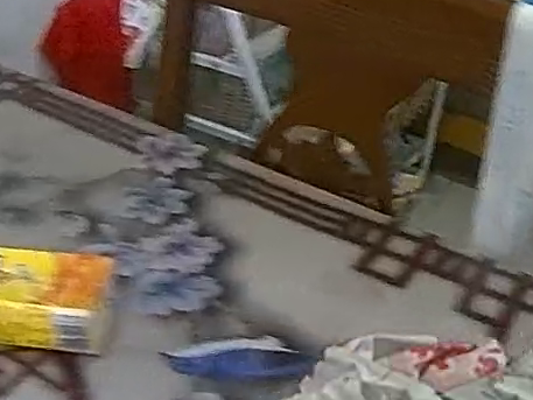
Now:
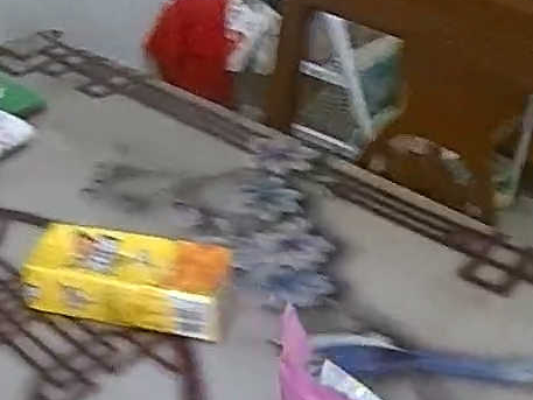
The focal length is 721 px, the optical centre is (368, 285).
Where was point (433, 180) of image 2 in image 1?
[328, 170]
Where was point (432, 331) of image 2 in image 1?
[325, 330]
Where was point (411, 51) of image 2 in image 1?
[300, 40]
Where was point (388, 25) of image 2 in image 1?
[278, 14]
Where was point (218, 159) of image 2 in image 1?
[106, 162]
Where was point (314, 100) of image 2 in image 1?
[214, 93]
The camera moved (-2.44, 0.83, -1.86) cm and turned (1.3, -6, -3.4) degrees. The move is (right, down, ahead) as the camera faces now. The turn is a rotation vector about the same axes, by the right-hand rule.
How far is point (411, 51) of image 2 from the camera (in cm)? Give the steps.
Same point in image 1: (300, 40)
Lens distortion: too large to triangulate
Depth by eye: about 64.4 cm
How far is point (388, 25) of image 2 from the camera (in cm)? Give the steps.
Same point in image 1: (278, 14)
Lens distortion: too large to triangulate
Depth by eye: about 64.5 cm
